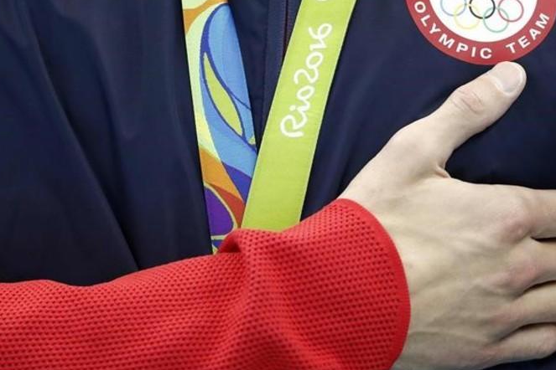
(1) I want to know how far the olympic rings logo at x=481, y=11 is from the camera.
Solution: Relative to the camera, the olympic rings logo at x=481, y=11 sits at a depth of 34.7 inches.
